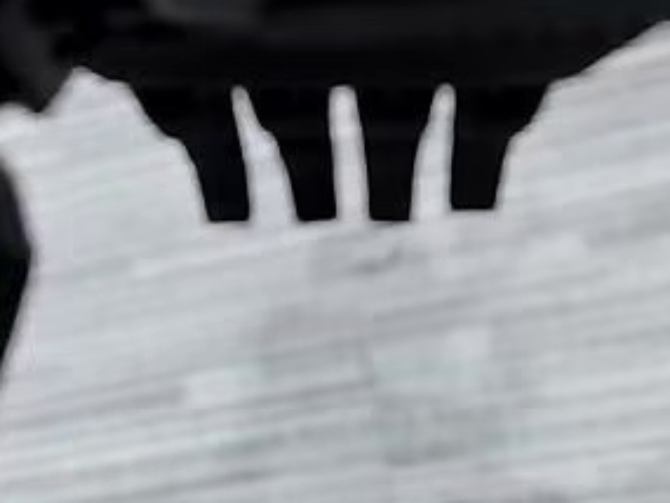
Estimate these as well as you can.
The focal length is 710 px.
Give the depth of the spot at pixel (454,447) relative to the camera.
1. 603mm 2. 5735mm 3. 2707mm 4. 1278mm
1
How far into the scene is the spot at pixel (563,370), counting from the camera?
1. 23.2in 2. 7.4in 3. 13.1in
1
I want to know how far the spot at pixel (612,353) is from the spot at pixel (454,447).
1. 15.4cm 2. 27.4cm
1
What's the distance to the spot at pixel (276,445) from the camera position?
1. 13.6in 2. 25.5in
2
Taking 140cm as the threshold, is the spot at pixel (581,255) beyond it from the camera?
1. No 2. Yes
1
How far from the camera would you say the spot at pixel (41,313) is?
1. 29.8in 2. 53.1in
1
